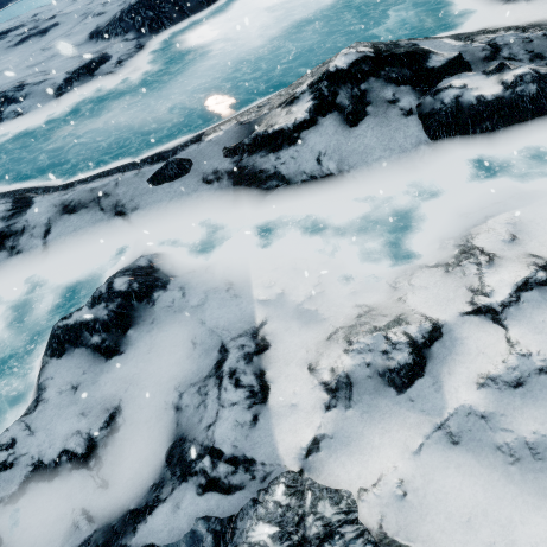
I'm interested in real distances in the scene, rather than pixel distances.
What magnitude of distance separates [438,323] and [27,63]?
19619 mm

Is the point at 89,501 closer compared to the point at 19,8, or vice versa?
the point at 89,501

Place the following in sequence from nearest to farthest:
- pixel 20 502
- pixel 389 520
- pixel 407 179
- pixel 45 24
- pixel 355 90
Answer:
pixel 389 520, pixel 20 502, pixel 407 179, pixel 355 90, pixel 45 24

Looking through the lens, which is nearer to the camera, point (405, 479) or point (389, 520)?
point (389, 520)

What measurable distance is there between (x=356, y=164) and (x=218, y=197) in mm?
2264

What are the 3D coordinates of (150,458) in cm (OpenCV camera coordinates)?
(-124, 186, 362)

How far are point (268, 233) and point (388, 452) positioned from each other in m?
3.60

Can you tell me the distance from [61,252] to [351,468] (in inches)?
237

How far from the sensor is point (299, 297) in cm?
454

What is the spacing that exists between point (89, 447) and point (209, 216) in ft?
12.6

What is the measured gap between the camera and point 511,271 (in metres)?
3.80

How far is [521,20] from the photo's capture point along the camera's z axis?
7.94 m

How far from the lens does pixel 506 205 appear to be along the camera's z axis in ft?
15.7

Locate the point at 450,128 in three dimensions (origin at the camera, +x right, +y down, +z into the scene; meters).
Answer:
(2.61, -2.10, 5.88)

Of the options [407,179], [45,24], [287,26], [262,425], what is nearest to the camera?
[262,425]

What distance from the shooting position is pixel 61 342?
4.67 meters

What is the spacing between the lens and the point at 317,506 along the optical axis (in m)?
2.67

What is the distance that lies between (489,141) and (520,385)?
156 inches

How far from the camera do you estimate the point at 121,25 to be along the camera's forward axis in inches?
606

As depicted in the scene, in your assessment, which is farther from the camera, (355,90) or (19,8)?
(19,8)

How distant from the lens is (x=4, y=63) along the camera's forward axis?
1777cm

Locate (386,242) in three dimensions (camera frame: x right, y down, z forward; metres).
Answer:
(1.51, -0.39, 5.16)

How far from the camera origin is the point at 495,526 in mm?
2592
